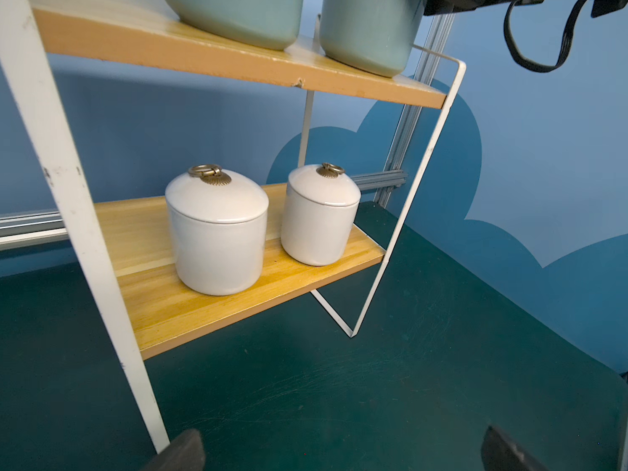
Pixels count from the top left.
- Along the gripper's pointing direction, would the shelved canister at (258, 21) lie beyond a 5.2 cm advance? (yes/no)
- Yes.
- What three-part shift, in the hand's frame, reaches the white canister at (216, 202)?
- Left by 9 cm, up by 4 cm, forward by 14 cm.
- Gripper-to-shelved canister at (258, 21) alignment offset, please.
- Left by 4 cm, up by 13 cm.
